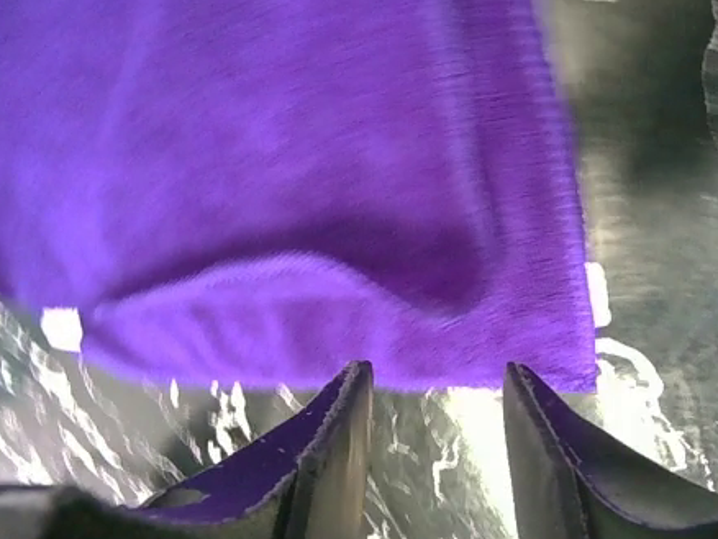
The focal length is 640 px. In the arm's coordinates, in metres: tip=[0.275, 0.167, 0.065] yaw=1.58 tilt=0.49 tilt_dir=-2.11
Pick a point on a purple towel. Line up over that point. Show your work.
Purple towel: at (246, 128)
Going straight down, the gripper lands at: (513, 263)
Offset right in the picture ≈ -0.089 m
Offset up in the picture ≈ 0.030 m
Picture right, in the arm's axes = (cos(yaw), sin(yaw)) = (cos(1.58), sin(1.58)) = (-0.009, 1.000)
Picture up, in the arm's axes = (-sin(yaw), cos(yaw)) = (-1.000, -0.009)
Move = offset right * picture right + offset up * picture up = -0.089 * (-0.009, 1.000) + 0.030 * (-1.000, -0.009) = (-0.029, -0.089) m
New position = tip + move = (0.275, 0.167) + (-0.029, -0.089) = (0.246, 0.078) m
Distance to move = sqrt((-0.029)^2 + (-0.089)^2) = 0.094 m
Lined up already (within 0.02 m)? 0.094 >= 0.02, so no
